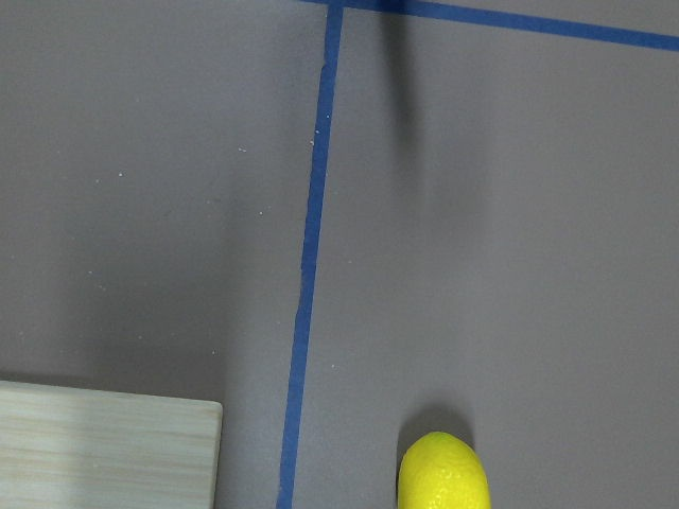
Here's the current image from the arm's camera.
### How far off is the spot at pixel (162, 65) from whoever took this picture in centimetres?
31.2 cm.

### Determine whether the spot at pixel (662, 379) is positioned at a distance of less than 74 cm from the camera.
Yes.

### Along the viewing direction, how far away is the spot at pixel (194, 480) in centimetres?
30.0 cm.

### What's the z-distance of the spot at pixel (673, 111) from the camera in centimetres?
33.1 cm.

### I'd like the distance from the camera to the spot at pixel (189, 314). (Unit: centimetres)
31.4 cm.

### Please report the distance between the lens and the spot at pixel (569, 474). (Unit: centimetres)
32.7 cm.

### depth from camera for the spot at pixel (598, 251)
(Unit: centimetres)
32.8 cm.

